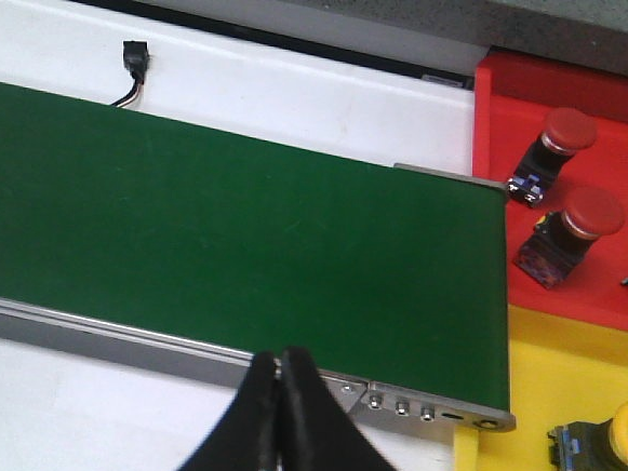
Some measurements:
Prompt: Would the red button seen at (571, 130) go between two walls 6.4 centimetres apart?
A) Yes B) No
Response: A)

